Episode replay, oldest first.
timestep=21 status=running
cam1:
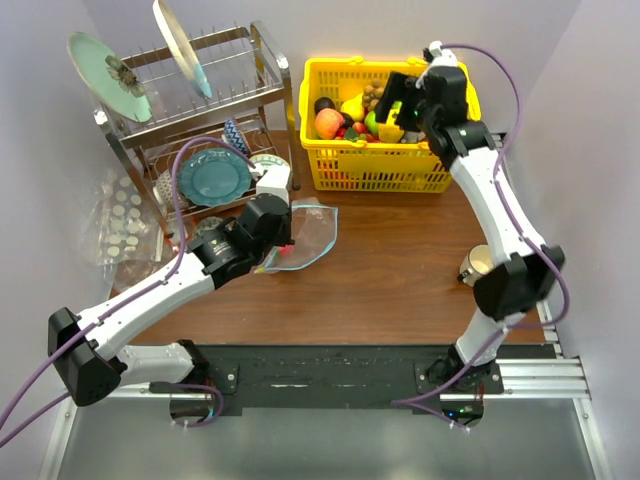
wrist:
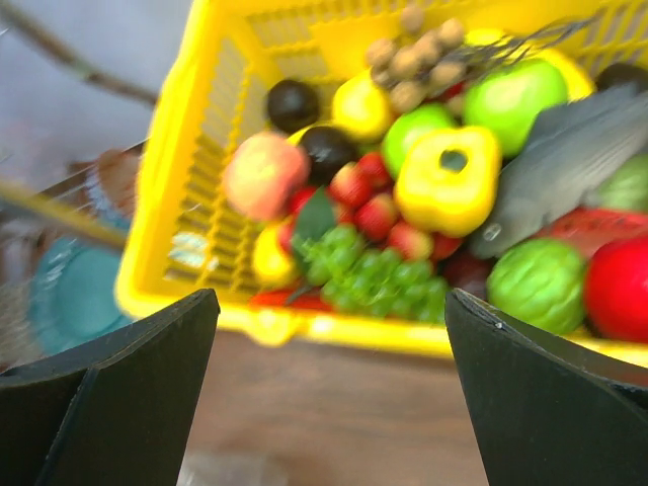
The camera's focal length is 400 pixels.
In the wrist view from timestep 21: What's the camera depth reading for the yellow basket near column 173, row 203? 0.342 metres
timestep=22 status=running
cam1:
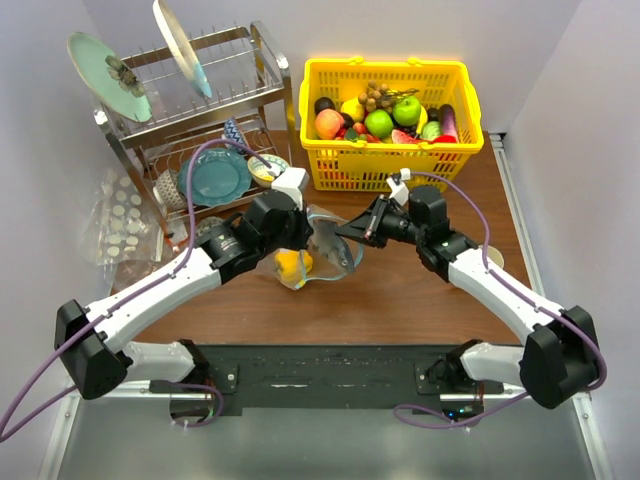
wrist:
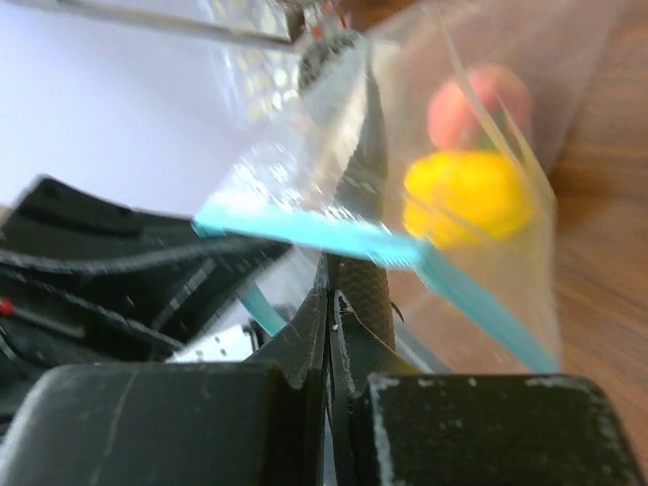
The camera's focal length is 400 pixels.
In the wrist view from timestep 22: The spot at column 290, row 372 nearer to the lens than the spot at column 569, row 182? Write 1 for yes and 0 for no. 1
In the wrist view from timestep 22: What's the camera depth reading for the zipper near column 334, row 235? 0.142 metres
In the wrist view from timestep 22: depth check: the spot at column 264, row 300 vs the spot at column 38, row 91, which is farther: The spot at column 38, row 91
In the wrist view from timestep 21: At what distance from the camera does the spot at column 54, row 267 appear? 0.585 metres
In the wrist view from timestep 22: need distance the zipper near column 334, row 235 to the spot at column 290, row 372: 0.073 metres
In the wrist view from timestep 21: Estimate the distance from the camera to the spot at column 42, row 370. 0.076 metres
